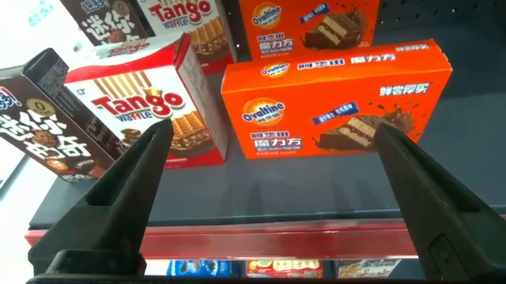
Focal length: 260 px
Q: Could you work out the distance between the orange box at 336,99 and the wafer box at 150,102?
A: 15.3 centimetres.
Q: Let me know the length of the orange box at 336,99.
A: 17.1 centimetres.
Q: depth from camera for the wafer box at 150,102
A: 21.5 centimetres.
